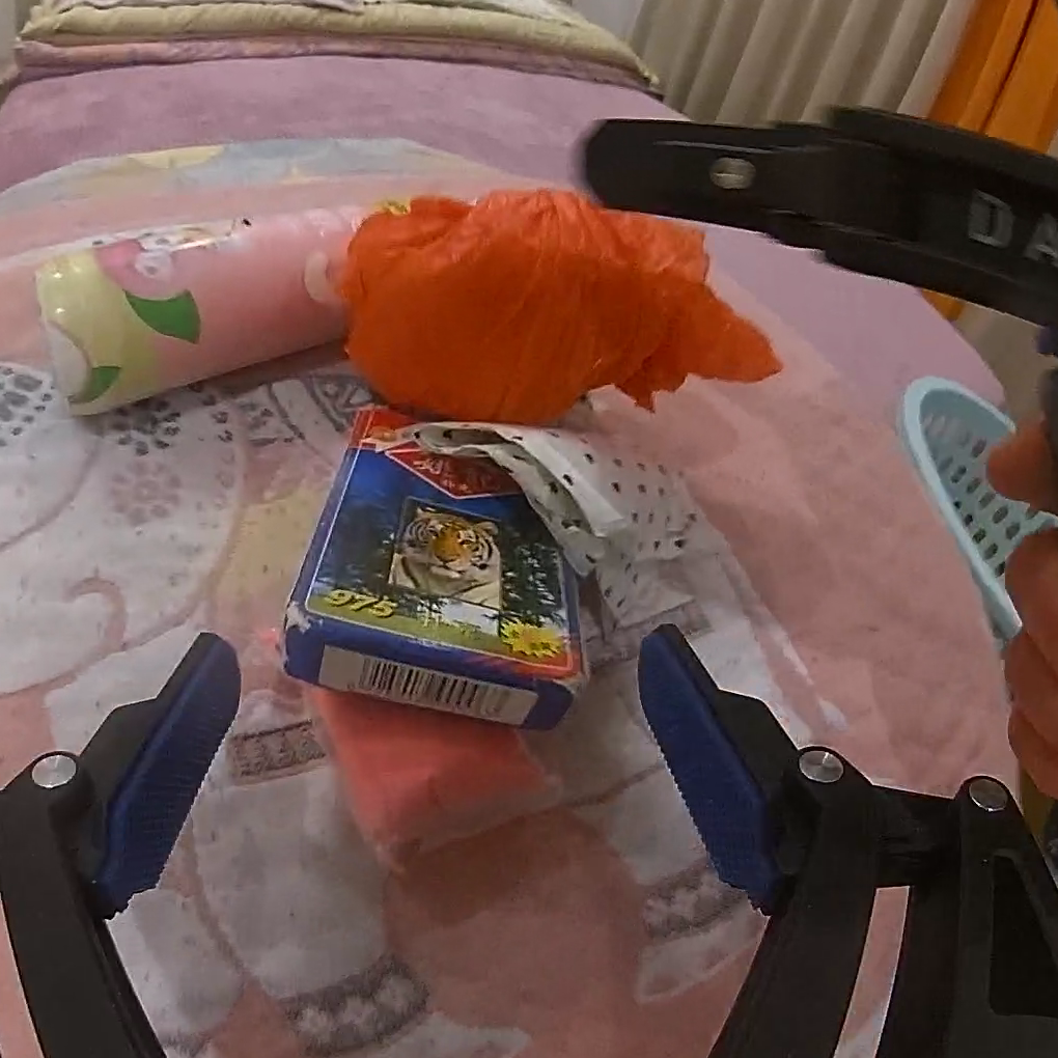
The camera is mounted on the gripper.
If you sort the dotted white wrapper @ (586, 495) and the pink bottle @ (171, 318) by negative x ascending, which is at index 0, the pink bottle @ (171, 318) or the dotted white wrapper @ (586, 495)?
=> the dotted white wrapper
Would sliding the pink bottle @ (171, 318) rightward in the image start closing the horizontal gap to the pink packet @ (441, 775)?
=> yes
